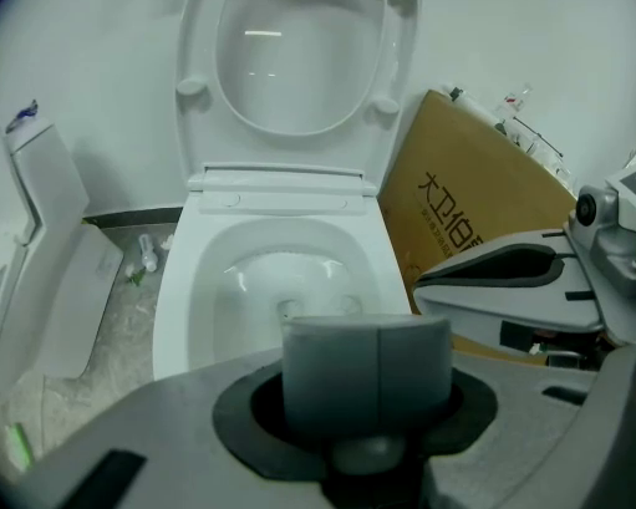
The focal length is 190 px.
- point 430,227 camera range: 48.9 centimeters
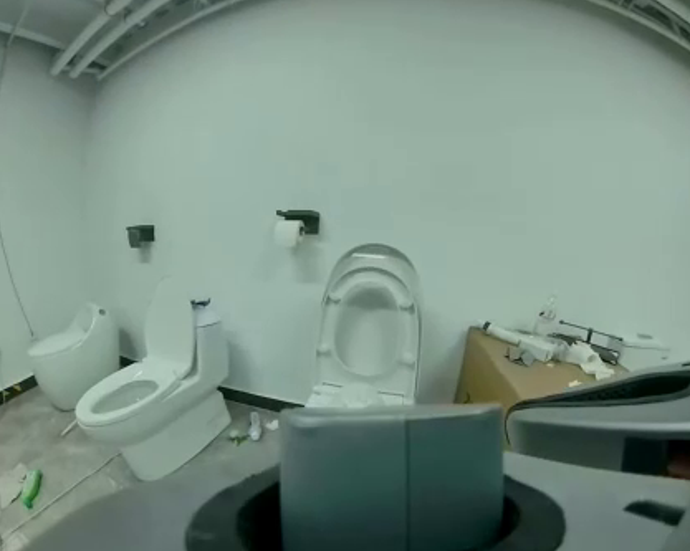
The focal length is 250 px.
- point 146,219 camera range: 146.5 centimeters
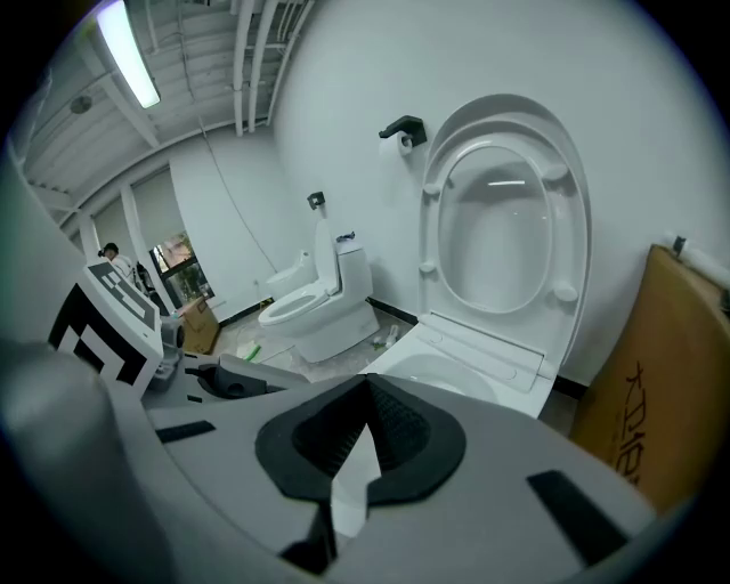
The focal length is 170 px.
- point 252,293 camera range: 228.7 centimeters
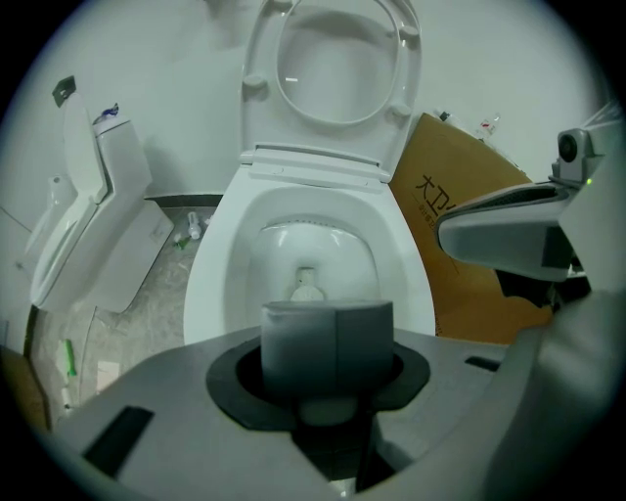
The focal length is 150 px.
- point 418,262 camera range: 21.7 centimeters
